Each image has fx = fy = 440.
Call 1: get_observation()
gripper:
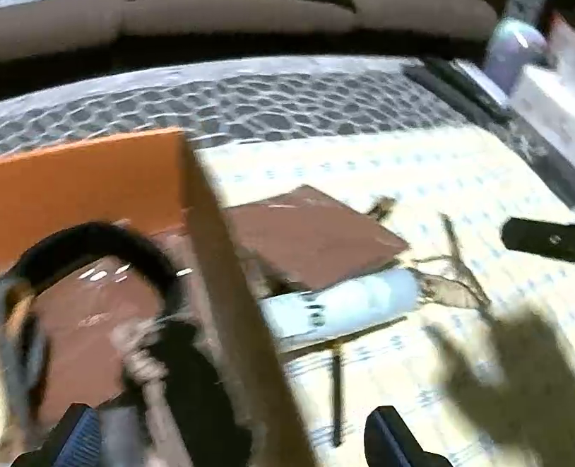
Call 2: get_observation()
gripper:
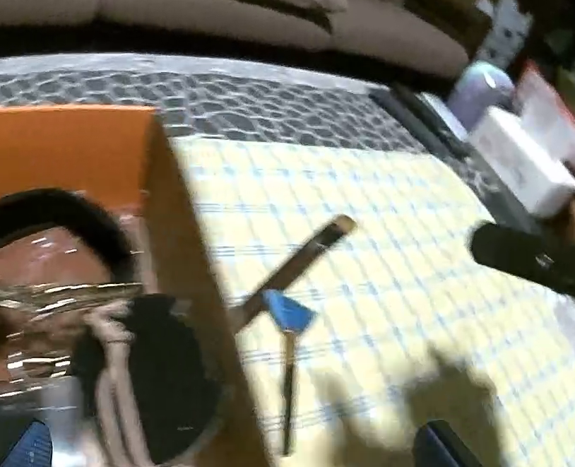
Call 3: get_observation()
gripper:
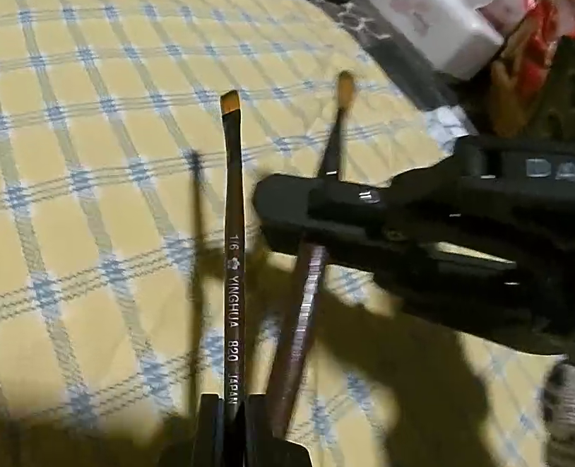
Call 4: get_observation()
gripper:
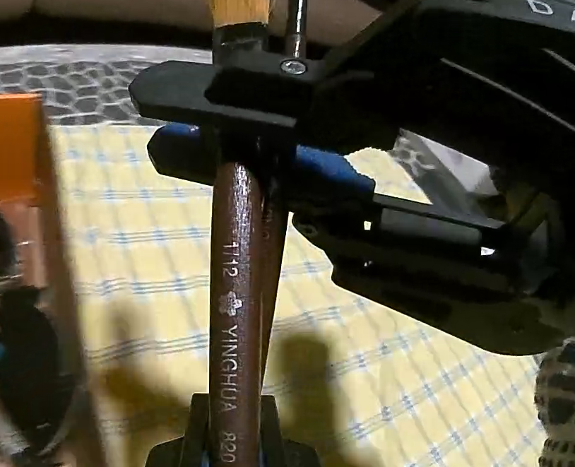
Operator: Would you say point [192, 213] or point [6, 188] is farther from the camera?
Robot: Point [192, 213].
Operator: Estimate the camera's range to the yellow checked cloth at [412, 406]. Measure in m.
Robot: 0.296 m.
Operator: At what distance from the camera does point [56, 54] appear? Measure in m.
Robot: 0.473 m.
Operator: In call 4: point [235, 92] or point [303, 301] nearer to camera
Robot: Point [235, 92].
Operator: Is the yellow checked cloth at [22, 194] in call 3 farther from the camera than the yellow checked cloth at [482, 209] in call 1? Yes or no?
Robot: No.
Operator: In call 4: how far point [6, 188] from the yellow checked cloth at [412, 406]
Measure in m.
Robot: 0.330 m.
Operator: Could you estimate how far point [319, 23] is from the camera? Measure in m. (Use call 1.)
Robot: 0.989 m.
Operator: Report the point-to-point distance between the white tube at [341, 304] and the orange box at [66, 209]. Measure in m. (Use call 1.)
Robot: 0.201 m.
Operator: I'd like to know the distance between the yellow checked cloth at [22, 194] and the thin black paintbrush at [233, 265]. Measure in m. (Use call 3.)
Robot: 0.091 m.
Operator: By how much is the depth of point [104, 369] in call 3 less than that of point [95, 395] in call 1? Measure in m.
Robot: 0.109 m.
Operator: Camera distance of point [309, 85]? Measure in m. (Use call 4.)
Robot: 0.088 m.
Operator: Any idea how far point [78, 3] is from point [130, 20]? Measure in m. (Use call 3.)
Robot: 0.039 m.
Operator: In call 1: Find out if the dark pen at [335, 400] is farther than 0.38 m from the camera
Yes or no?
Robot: No.
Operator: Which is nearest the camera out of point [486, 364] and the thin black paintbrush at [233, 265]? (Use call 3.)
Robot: The thin black paintbrush at [233, 265].
